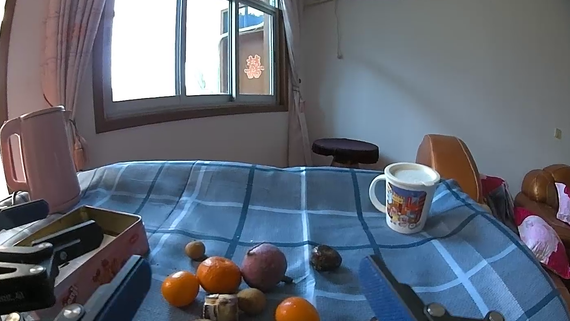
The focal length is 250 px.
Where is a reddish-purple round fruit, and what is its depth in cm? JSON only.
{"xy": [264, 266], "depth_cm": 24.0}
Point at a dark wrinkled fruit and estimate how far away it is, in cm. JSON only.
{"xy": [325, 259], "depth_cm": 27.9}
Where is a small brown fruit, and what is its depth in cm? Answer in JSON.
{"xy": [252, 301], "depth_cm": 21.9}
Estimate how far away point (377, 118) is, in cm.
222.0
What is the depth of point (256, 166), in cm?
51.8
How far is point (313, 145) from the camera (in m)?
2.175
